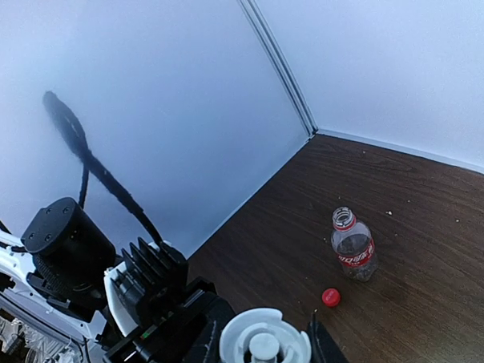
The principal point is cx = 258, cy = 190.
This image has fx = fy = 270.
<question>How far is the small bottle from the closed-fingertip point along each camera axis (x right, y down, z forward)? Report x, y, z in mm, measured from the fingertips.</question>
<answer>(129, 12, 269)</answer>
